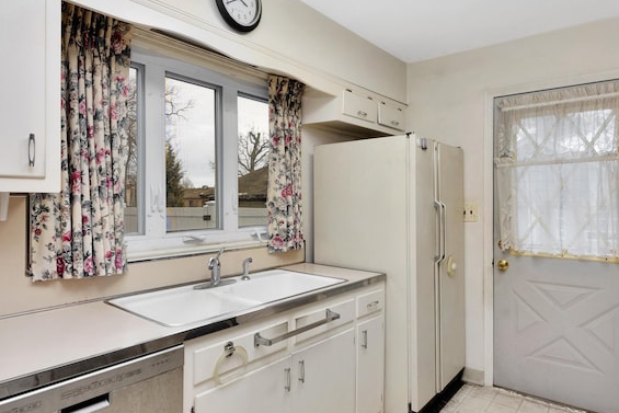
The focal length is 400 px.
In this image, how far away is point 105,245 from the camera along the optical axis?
1.61 m

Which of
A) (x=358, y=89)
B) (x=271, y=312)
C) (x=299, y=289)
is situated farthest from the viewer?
(x=358, y=89)

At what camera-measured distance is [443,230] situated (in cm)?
258

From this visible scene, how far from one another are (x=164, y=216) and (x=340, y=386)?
1.24 m

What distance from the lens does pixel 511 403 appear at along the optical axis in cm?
273

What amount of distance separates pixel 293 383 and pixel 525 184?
213 cm

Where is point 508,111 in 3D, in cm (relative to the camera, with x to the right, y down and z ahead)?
(143, -69, 289)

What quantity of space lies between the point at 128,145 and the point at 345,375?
158 centimetres

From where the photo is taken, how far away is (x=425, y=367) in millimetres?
2417

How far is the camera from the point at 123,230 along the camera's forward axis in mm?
1703

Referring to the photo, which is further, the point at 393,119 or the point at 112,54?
the point at 393,119

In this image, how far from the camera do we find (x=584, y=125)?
2.61m

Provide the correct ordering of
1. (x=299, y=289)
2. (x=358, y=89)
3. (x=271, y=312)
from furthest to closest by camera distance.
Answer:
1. (x=358, y=89)
2. (x=299, y=289)
3. (x=271, y=312)

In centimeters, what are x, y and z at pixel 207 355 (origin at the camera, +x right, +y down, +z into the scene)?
(-36, 52, 137)

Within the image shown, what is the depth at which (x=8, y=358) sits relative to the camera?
103 cm

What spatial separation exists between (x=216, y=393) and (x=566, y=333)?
8.00ft

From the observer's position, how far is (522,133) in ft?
9.32

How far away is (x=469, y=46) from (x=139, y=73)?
2364 mm

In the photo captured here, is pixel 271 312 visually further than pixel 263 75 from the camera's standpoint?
No

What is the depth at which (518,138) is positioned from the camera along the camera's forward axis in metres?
2.85

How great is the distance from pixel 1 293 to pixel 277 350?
104 centimetres

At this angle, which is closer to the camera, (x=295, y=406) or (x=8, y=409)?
(x=8, y=409)

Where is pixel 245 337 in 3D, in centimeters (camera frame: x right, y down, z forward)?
(-25, 50, 152)
